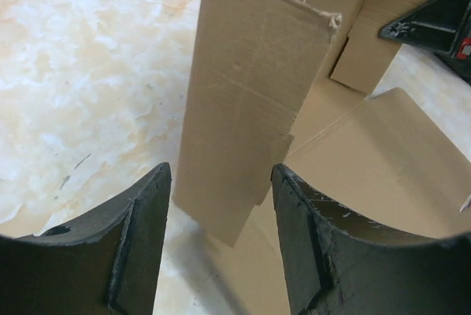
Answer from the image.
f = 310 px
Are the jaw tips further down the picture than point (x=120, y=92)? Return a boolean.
True
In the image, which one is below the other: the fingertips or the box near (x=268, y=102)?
The fingertips
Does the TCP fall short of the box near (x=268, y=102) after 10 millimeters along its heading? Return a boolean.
True
